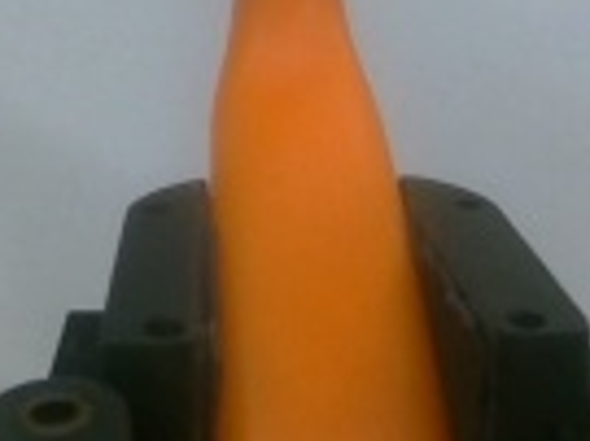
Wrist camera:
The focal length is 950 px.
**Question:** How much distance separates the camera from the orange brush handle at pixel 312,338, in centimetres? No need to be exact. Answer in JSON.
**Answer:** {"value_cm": 9}

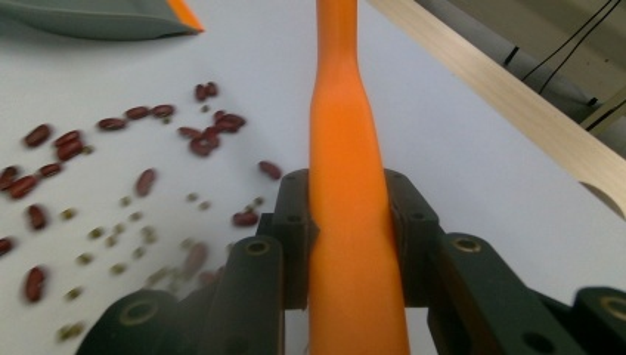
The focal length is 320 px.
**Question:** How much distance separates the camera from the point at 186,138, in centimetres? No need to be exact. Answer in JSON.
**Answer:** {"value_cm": 21}

